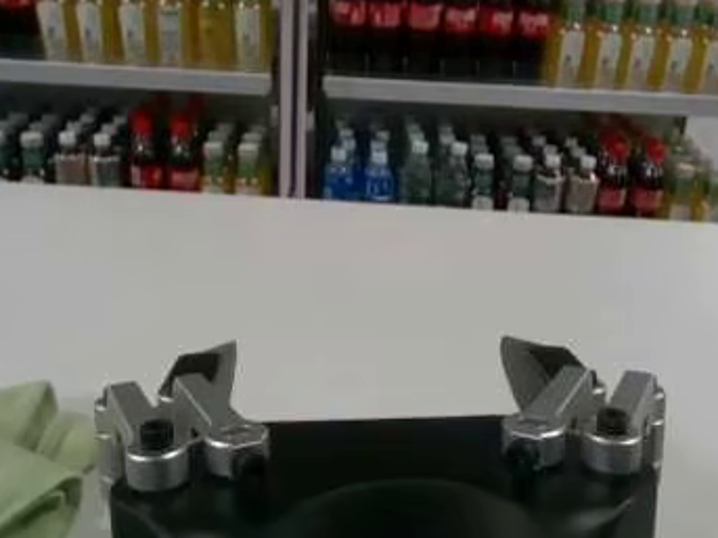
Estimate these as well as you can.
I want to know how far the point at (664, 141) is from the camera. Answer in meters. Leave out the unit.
1.53
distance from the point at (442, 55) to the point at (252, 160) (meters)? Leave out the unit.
0.43
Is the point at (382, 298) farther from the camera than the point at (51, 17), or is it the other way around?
point at (51, 17)
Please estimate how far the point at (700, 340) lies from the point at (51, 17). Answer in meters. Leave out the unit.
1.27
